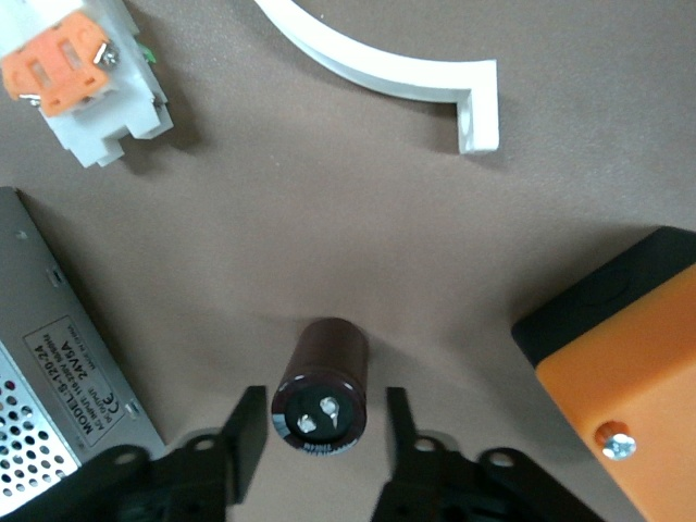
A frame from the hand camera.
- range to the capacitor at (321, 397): 12.6 centimetres
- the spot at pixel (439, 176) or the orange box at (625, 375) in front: the orange box at (625, 375)
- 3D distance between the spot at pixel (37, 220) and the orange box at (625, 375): 21.1 centimetres
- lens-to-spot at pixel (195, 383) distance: 18.1 centimetres
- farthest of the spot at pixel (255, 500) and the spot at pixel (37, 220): the spot at pixel (255, 500)
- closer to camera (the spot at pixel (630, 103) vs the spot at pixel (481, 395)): the spot at pixel (630, 103)
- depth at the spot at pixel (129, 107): 13.3 centimetres
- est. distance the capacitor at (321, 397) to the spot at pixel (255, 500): 10.5 centimetres
